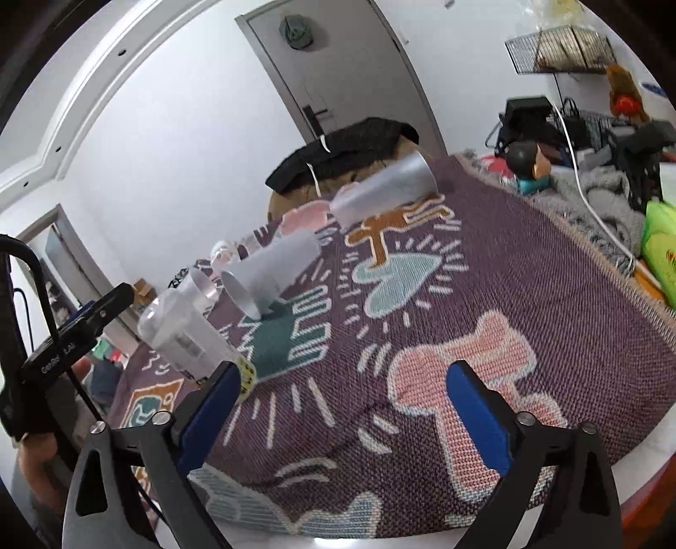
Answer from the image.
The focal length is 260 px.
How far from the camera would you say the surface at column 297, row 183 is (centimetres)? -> 76.5cm
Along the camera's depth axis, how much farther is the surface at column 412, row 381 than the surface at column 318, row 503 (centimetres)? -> 4.9cm
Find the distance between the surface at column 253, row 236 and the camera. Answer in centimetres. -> 60.9cm
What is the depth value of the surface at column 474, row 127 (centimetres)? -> 99.3cm
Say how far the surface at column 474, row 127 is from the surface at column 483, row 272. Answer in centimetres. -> 122.3cm
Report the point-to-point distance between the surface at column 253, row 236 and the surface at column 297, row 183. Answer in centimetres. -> 26.8cm
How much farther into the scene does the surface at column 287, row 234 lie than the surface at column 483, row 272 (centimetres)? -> 35.0cm
